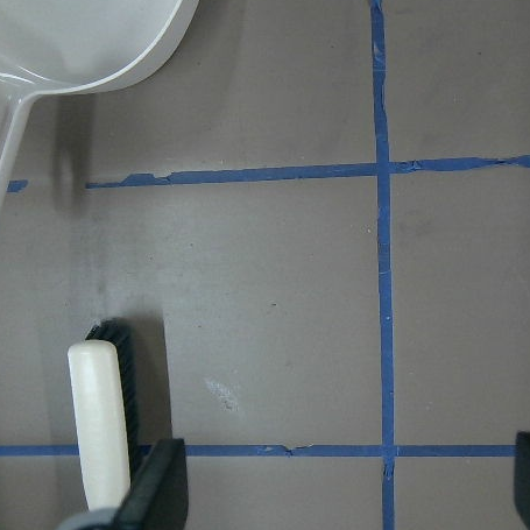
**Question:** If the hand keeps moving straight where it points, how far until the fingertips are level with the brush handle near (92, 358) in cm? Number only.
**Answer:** 25.7

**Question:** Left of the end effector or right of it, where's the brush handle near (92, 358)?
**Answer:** left

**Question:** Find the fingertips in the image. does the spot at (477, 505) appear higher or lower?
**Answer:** lower

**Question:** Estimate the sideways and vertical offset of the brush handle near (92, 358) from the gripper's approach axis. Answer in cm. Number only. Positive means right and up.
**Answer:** [-17.9, -5.3]

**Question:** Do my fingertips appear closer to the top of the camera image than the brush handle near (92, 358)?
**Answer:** no

